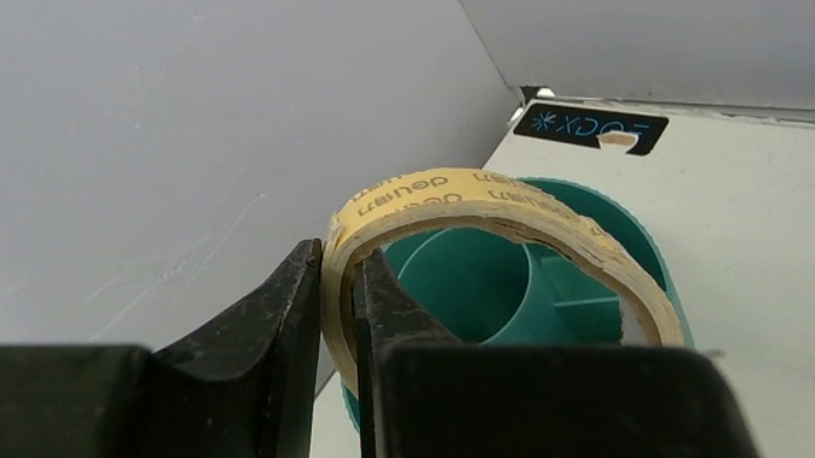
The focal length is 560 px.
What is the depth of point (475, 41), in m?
0.46
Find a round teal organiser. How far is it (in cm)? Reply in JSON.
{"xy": [533, 298], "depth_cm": 20.8}
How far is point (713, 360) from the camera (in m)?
0.27
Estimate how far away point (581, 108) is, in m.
0.42
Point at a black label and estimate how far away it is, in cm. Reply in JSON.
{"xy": [593, 128], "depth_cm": 40.0}
